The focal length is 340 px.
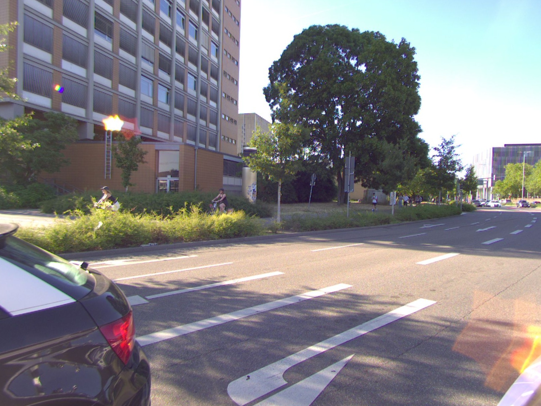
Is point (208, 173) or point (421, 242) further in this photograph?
point (208, 173)

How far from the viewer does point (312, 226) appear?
15867mm

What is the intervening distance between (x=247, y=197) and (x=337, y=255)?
12.8 m

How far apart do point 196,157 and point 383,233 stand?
17251 millimetres

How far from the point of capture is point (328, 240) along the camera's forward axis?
12662mm

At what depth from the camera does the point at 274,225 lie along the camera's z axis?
46.3ft

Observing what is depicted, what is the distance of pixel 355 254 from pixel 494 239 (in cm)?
751

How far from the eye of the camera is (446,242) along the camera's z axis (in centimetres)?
1249

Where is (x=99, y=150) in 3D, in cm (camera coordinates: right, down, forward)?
(-1401, -415, 2775)

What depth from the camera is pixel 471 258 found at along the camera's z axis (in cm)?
905

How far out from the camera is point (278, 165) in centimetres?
1507

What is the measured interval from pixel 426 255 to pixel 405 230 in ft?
25.1

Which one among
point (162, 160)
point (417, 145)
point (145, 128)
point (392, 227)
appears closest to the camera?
point (392, 227)

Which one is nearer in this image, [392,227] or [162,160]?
[392,227]

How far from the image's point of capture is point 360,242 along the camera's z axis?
480 inches

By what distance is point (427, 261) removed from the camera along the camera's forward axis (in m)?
8.47

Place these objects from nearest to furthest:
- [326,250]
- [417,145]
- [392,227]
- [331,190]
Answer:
[326,250], [392,227], [417,145], [331,190]

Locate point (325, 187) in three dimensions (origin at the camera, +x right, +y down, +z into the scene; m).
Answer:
(7.62, -2.16, 48.23)

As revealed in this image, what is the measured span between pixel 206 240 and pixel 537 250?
10203 mm

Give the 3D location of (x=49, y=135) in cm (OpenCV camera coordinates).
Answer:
(-1553, -452, 2363)

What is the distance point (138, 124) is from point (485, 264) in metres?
37.8

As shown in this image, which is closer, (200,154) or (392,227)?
(392,227)

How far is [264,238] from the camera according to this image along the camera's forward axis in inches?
507
